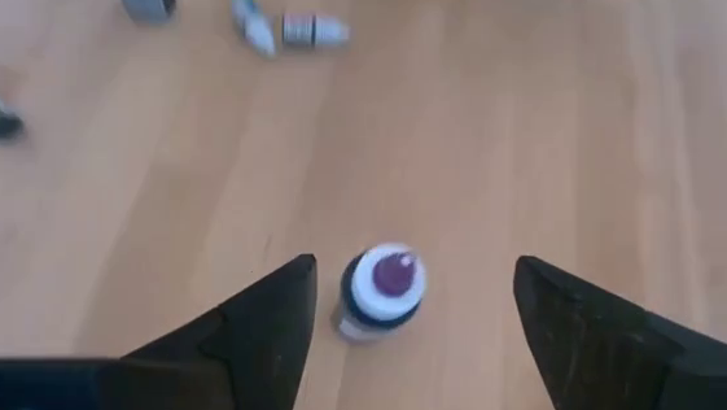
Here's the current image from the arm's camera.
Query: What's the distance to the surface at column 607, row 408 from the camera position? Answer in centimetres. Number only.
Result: 6.9
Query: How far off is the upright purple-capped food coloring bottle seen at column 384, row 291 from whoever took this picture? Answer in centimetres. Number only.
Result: 16.1
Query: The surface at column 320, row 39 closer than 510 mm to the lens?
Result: yes
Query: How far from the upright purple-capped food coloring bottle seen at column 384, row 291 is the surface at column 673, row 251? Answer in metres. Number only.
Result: 0.247
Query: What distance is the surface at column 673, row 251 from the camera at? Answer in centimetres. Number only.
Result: 28.8
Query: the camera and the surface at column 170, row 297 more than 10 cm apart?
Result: yes
